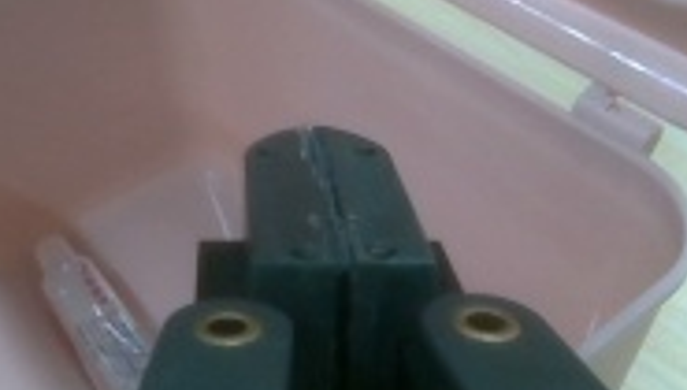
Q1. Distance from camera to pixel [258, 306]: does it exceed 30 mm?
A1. yes

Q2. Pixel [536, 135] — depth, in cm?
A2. 22 cm

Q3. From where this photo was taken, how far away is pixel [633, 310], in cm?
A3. 17 cm

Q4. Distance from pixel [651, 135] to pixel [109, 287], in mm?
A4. 209 mm

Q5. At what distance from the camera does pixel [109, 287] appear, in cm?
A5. 32 cm

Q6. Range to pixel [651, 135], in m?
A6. 0.20 m

